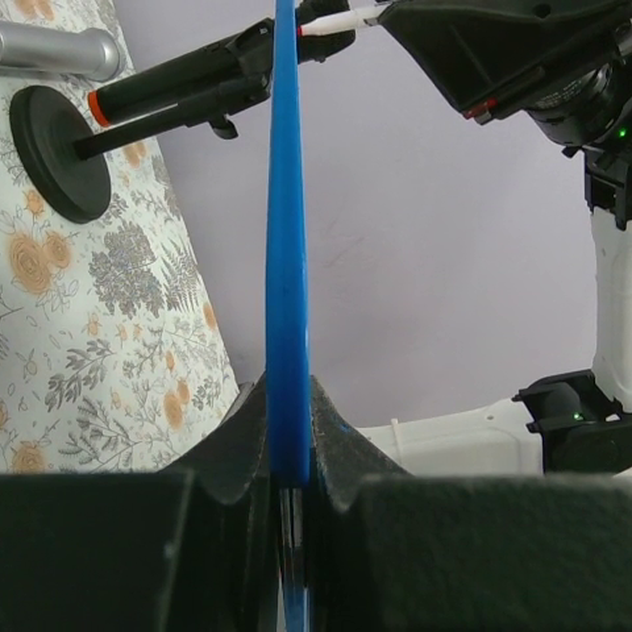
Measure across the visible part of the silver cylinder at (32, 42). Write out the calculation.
True span ≈ 3.2 cm
Edge pixels: (30, 68), (34, 27)
Span in pixels = √((34 − 30)² + (68 − 27)²) = 41 px
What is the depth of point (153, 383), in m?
0.504
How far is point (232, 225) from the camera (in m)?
0.761
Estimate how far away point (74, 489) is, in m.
0.033
